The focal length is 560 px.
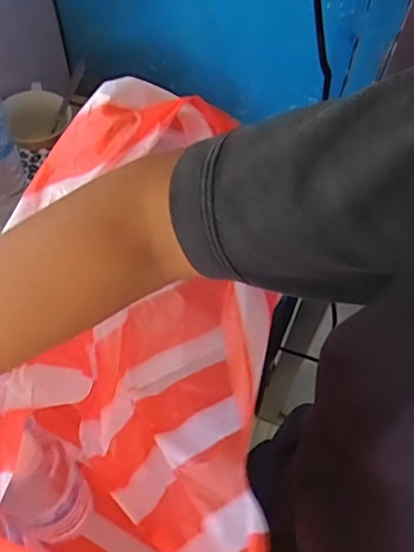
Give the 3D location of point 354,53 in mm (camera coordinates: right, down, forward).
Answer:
(162, -244, 623)

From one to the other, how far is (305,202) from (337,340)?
0.532 feet

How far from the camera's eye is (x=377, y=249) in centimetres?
22.6

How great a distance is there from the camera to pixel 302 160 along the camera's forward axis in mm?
232

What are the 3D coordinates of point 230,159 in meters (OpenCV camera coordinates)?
(0.010, -0.053, 0.254)

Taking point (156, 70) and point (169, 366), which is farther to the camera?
point (156, 70)

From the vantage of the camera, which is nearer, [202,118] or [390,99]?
[390,99]

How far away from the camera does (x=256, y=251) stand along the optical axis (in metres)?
0.250

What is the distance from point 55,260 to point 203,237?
72mm

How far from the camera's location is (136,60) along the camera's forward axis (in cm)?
76.4

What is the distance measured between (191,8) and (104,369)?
509 mm

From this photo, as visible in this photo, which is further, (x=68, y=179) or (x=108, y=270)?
(x=68, y=179)

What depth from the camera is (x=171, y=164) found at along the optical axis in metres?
0.275

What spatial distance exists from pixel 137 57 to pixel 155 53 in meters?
0.025

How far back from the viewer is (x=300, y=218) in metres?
0.230

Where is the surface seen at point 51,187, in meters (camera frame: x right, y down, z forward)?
(-0.096, -0.055, 0.348)

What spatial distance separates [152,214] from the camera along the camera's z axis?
26.7 cm

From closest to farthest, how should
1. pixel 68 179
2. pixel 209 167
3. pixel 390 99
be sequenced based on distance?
pixel 390 99, pixel 209 167, pixel 68 179

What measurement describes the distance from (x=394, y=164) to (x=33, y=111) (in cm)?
58.6

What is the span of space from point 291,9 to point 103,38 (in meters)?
0.269

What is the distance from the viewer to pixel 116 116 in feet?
1.049

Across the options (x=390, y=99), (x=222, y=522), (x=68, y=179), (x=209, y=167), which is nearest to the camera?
(x=390, y=99)

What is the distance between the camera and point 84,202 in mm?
271
